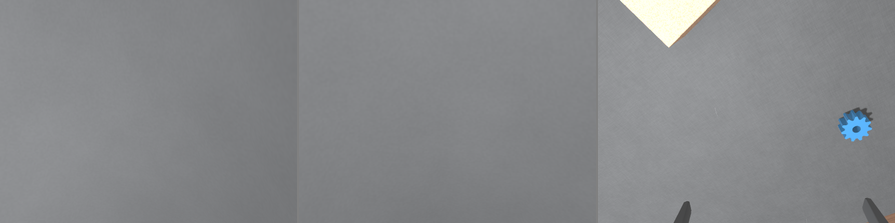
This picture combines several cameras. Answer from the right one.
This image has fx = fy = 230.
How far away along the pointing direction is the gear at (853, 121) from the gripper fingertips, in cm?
23.7
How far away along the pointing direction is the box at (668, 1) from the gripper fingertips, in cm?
20.8
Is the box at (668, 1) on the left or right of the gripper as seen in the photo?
left
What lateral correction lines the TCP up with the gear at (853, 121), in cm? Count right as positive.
15.0
